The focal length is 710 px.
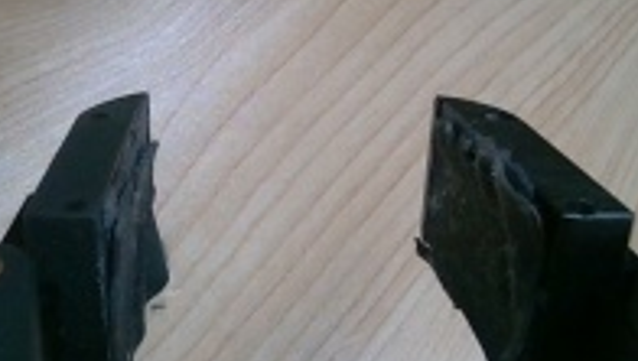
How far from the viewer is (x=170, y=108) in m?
0.16

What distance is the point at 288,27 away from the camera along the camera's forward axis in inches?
7.43

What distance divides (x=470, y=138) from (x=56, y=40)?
100mm

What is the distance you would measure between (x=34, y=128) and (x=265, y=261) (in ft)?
0.19

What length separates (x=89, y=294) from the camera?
0.07m

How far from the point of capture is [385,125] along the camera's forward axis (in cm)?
19.6

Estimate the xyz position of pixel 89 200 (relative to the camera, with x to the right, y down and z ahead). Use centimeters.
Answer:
(-2.4, 0.2, 7.2)

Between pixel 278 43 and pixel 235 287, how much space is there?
0.07 m

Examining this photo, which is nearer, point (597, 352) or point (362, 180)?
point (597, 352)

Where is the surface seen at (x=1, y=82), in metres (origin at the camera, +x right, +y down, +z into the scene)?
(-0.067, -0.021, 0.141)

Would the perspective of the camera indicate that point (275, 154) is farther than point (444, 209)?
Yes

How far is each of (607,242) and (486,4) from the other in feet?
0.58

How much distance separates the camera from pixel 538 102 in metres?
0.23

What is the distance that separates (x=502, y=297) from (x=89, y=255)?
0.05 m

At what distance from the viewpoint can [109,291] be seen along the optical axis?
75mm

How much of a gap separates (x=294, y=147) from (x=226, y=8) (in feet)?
0.13

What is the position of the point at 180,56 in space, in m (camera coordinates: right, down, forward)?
(-0.034, -0.030, 0.167)

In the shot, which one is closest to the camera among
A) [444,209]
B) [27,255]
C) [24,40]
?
[27,255]

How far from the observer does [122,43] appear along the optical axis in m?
0.16

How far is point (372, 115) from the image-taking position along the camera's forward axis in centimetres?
19.4

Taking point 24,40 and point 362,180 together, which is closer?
point 24,40

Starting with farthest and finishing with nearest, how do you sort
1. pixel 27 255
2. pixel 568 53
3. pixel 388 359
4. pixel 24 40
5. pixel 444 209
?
pixel 568 53 → pixel 388 359 → pixel 24 40 → pixel 444 209 → pixel 27 255

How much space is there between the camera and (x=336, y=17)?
0.20 m
